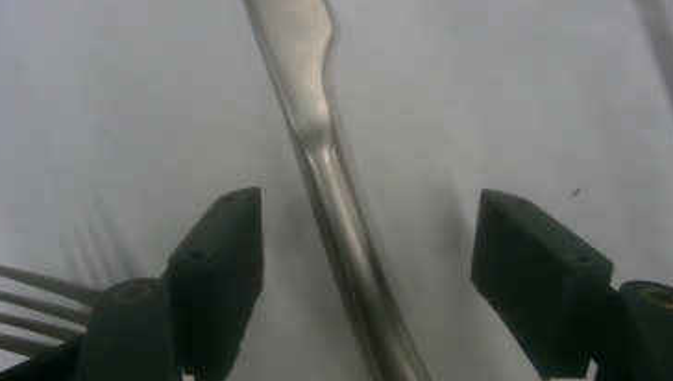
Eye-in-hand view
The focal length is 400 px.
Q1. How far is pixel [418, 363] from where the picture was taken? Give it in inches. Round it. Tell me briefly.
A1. The distance from the camera to pixel [418, 363] is 5 in.

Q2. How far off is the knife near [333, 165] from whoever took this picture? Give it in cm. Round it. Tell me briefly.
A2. The depth of the knife near [333, 165] is 11 cm.

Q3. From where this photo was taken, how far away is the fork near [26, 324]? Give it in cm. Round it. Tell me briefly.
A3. From the viewpoint of this photo, the fork near [26, 324] is 11 cm away.

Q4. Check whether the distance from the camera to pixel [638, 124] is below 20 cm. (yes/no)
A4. yes

